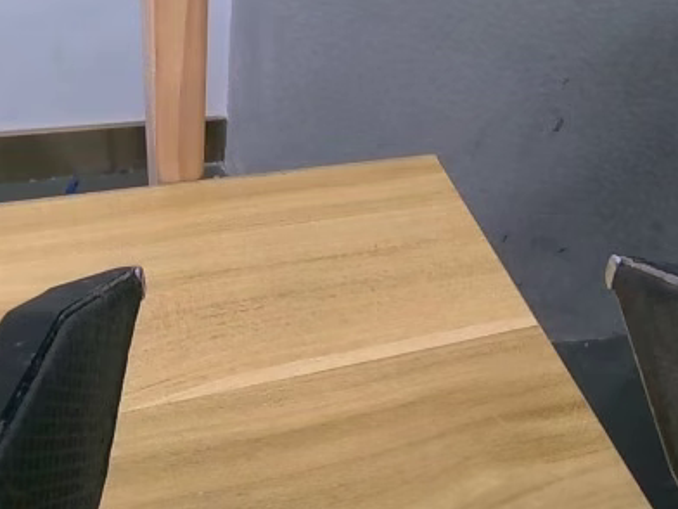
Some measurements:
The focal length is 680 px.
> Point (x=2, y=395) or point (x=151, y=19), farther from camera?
Point (x=151, y=19) is further.
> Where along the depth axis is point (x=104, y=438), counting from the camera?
Depth: 87 mm.
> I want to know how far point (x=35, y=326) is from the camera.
Point (x=35, y=326) sits about 76 mm away.
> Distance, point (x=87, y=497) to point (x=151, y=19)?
Straight line: 302 mm.
